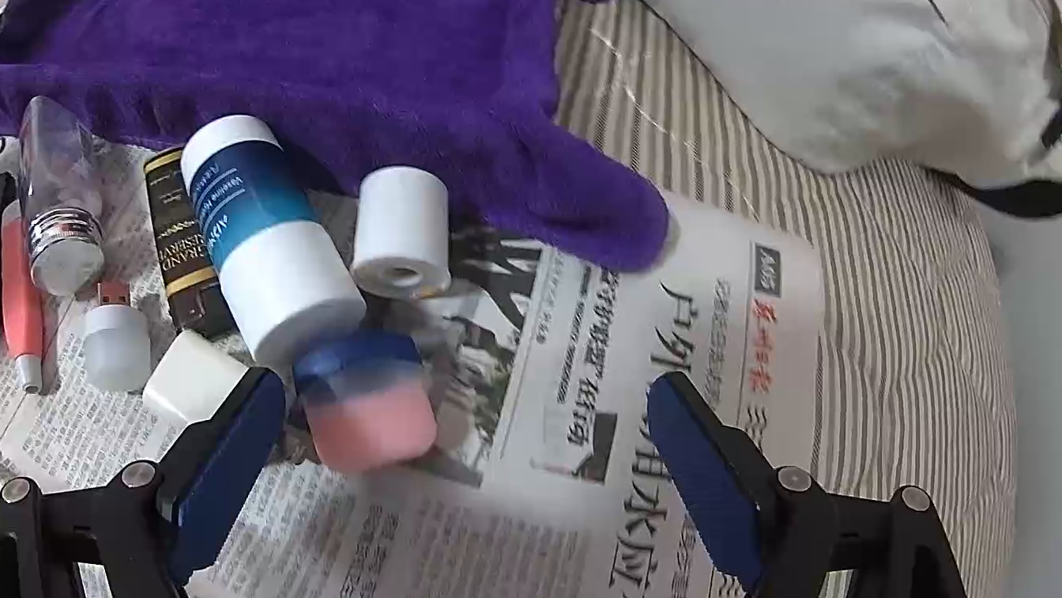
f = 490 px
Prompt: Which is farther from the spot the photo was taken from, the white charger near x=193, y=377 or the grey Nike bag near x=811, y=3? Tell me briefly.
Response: Probably the grey Nike bag.

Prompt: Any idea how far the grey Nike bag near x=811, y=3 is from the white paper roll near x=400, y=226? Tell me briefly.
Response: Close to 19.9 centimeters.

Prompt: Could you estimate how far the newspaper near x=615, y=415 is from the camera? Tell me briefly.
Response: Looks like 13.8 centimeters.

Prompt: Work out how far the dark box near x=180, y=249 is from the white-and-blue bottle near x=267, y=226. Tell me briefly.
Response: Roughly 4.6 centimeters in a straight line.

